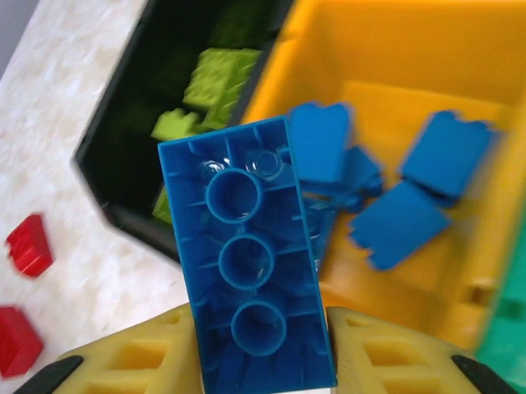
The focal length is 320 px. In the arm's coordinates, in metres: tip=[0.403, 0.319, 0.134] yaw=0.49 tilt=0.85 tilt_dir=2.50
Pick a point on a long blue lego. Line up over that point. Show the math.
Long blue lego: at (251, 255)
Where the gripper would land: (265, 322)
Offset right in the image ≈ 0.003 m
Offset up in the image ≈ 0.018 m
Image right, in the arm's axes = (cos(yaw), sin(yaw)) = (cos(0.49), sin(0.49)) = (0.882, 0.471)
Image up, in the arm's axes = (-sin(yaw), cos(yaw)) = (-0.471, 0.882)
Move = offset right * image right + offset up * image up = 0.003 * (0.882, 0.471) + 0.018 * (-0.471, 0.882) = (-0.006, 0.017) m
Goal = tip + move = (0.403, 0.319) + (-0.006, 0.017) = (0.397, 0.336) m
Distance to move = sqrt((-0.006)^2 + 0.017^2) = 0.018 m
Lined up before moving (within 0.02 m)? 0.018 < 0.02, so yes
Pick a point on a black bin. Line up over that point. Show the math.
Black bin: at (99, 148)
Where the gripper would land: (265, 322)
Offset right in the image ≈ -0.143 m
Offset up in the image ≈ 0.106 m
Image right, in the arm's axes = (cos(yaw), sin(yaw)) = (cos(0.49), sin(0.49)) = (0.882, 0.471)
Image up, in the arm's axes = (-sin(yaw), cos(yaw)) = (-0.471, 0.882)
Move = offset right * image right + offset up * image up = -0.143 * (0.882, 0.471) + 0.106 * (-0.471, 0.882) = (-0.176, 0.026) m
Goal = tip + move = (0.403, 0.319) + (-0.176, 0.026) = (0.227, 0.345) m
Distance to move = sqrt((-0.176)^2 + 0.026^2) = 0.178 m
Lined up before moving (within 0.02 m)? 0.178 >= 0.02, so no
